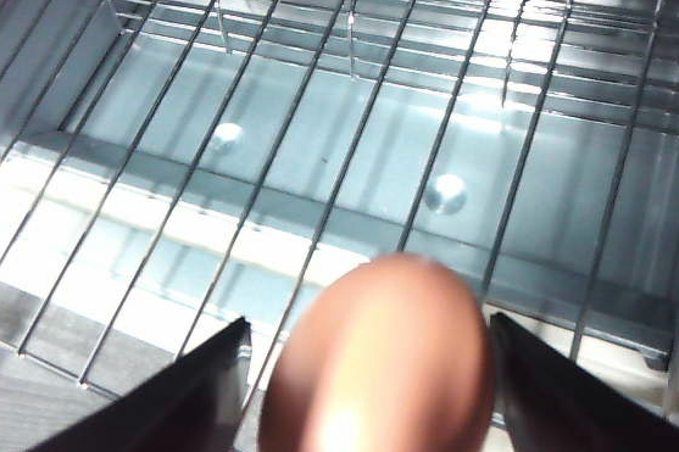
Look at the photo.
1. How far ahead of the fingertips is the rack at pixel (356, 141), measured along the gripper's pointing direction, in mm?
109
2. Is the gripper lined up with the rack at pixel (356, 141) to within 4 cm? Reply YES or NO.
YES
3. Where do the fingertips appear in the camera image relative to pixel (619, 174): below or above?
below
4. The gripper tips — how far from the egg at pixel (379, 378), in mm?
21
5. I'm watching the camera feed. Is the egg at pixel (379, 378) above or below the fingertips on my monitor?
below
